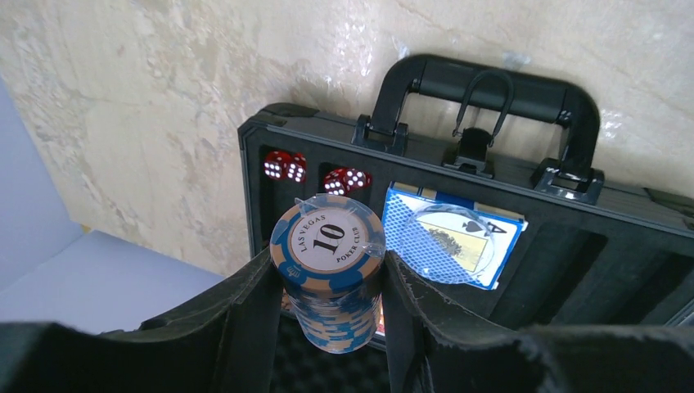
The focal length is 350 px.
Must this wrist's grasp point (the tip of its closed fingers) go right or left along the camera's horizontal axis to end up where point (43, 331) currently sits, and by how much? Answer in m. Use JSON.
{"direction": "left", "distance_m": 0.023}

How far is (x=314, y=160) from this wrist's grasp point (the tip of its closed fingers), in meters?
0.123

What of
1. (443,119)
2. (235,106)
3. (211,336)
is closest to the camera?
(211,336)

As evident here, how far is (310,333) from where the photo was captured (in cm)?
15.0

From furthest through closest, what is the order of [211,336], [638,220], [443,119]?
[443,119] → [638,220] → [211,336]

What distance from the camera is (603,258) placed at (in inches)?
9.06

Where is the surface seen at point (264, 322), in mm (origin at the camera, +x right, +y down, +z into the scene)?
(-27, 39, 110)

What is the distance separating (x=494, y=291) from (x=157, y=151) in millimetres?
363

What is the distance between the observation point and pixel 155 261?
515 millimetres

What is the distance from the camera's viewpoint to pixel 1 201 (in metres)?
0.436

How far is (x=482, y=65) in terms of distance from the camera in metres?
0.227

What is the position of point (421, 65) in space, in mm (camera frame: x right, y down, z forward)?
(46, -87, 232)

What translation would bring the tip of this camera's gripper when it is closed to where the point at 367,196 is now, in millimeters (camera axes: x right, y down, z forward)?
(19, -25, 123)

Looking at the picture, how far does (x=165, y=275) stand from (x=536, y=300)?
46.8cm

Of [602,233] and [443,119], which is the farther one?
[443,119]

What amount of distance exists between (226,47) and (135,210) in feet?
0.936

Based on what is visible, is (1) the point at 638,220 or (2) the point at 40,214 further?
(2) the point at 40,214

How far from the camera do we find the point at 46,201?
48.6 centimetres

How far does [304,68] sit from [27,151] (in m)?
0.414

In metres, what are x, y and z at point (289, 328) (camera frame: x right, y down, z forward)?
(-0.068, 0.142, 0.383)

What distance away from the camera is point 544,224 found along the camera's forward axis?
0.238m

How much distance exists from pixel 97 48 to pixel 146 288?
1.022 ft

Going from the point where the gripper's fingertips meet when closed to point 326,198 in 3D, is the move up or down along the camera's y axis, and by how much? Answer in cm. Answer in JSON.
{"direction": "up", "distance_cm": 2.4}

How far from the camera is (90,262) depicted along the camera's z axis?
0.513 metres

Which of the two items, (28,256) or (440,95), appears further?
(28,256)

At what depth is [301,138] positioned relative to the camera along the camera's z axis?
0.821 ft

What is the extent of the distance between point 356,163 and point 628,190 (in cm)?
18.4
